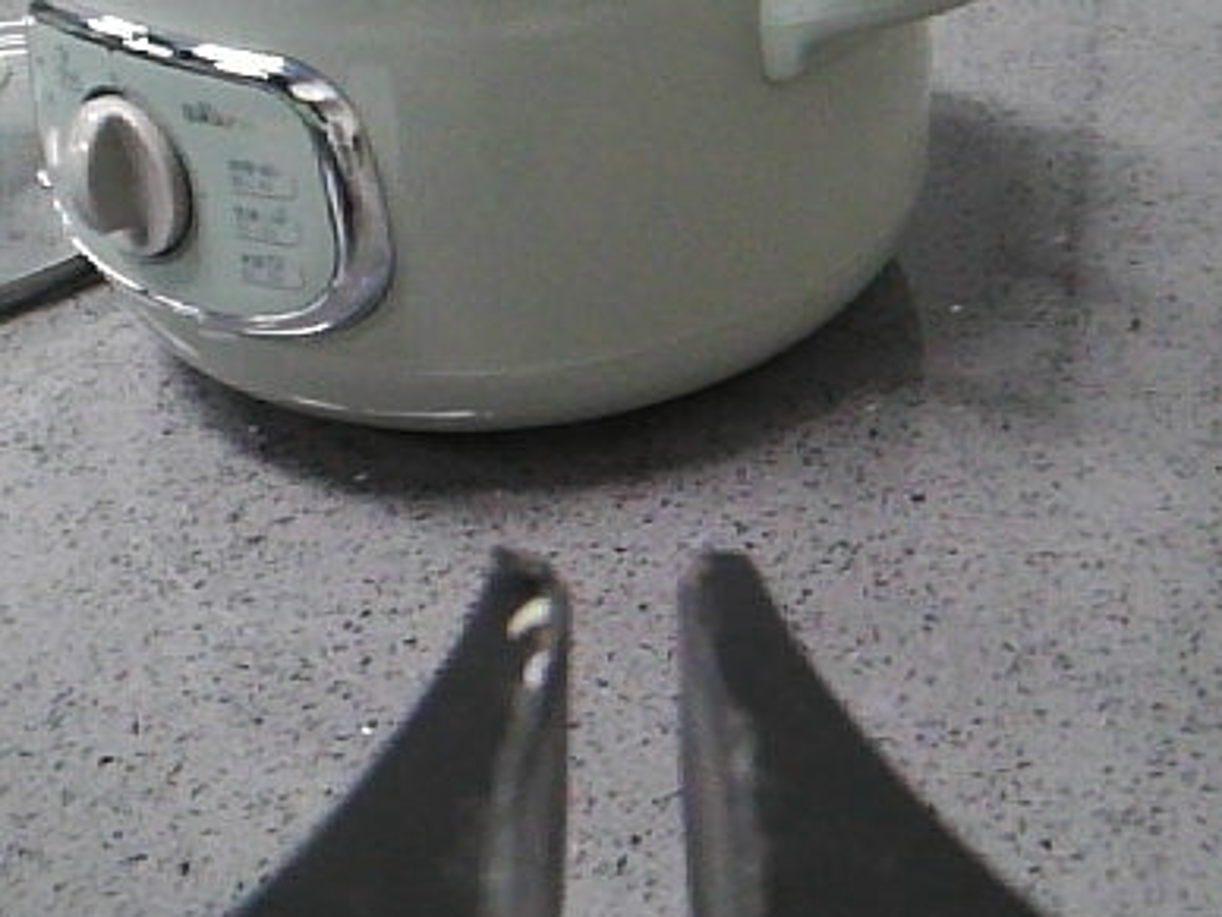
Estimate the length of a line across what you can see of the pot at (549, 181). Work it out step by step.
Physical size ~ 22.5 cm
Edges: (37, 112), (926, 44)
Size in pixels = sqrt((926 - 37)**2 + (112 - 44)**2) = 892 px
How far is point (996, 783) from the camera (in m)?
0.30
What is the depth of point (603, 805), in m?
0.30
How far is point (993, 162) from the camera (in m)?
0.51
